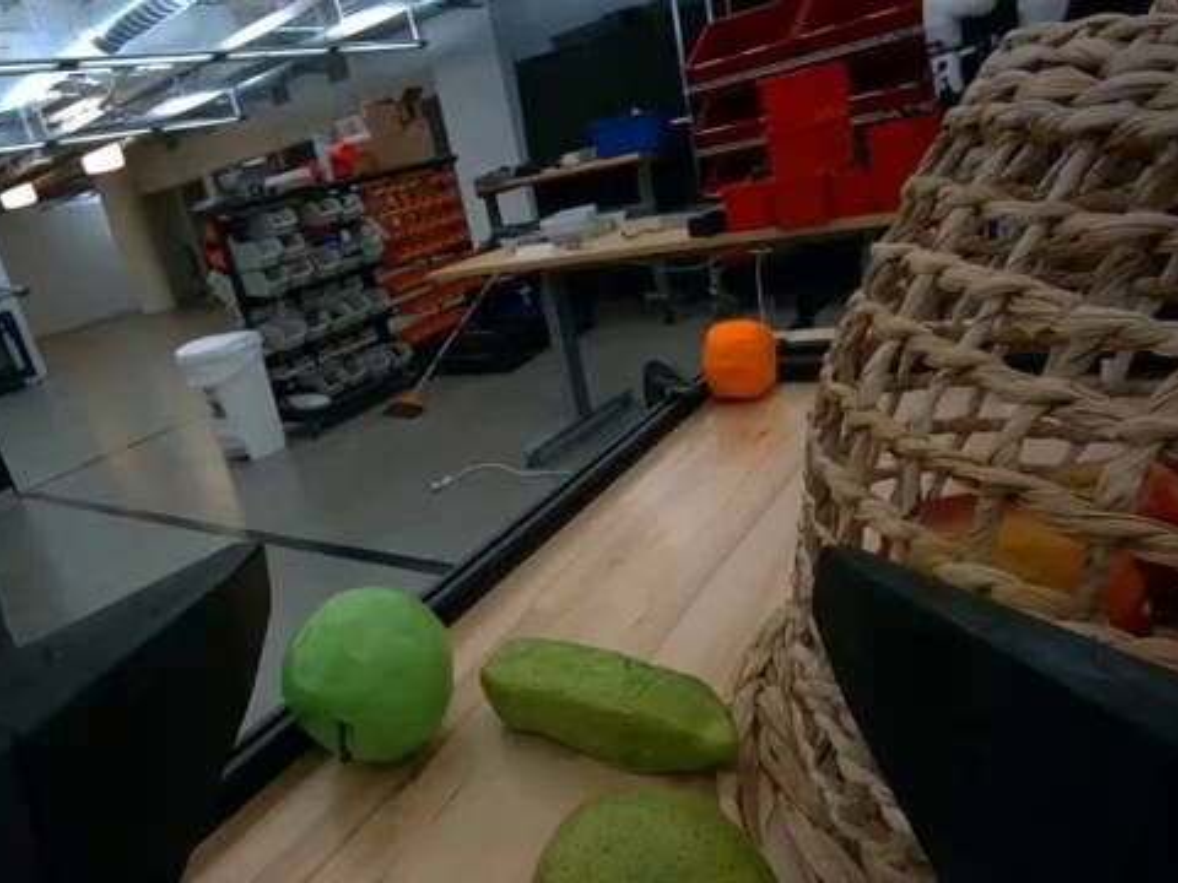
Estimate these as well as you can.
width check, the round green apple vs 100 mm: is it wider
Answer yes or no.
No.

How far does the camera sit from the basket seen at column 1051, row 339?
169 mm.

